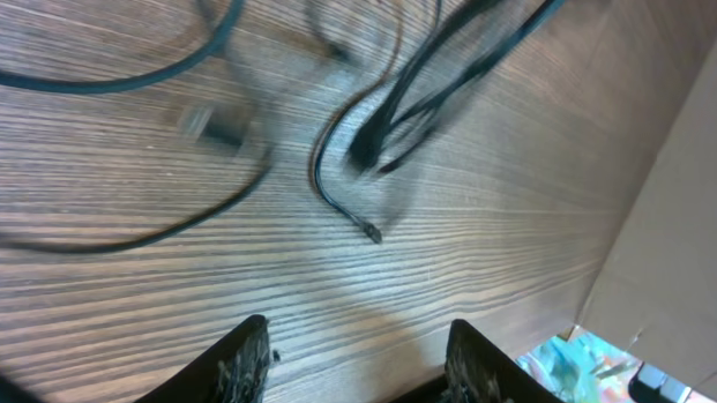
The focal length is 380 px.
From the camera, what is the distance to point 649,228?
0.703 metres

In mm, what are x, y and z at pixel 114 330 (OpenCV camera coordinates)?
(-123, 65, 187)

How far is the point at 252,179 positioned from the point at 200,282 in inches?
2.52

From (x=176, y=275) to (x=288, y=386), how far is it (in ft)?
0.471

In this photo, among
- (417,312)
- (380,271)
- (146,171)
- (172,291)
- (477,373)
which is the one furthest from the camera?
(417,312)

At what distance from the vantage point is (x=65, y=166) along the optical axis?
5.91 inches

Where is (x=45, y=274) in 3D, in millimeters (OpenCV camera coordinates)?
(-134, 31, 160)

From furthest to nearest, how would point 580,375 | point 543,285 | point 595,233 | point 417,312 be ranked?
point 580,375 → point 595,233 → point 543,285 → point 417,312

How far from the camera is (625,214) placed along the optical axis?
2.357 ft

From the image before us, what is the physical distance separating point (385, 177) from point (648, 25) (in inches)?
16.98

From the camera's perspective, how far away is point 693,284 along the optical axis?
2.161 ft

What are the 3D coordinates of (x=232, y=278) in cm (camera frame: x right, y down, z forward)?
(-7.3, 4.5, 21.9)

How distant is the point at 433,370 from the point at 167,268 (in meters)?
0.353

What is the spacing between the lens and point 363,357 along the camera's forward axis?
33.6 cm

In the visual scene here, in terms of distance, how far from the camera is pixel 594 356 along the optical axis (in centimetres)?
198.5

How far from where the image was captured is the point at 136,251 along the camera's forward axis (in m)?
0.180

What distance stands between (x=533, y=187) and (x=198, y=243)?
1.194 feet

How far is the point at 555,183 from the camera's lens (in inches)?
17.93

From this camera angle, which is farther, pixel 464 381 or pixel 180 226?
pixel 180 226

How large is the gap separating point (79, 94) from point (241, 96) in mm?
65

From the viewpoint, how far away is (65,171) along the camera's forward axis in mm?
151

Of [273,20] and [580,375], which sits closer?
[273,20]

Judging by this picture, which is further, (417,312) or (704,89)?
(704,89)
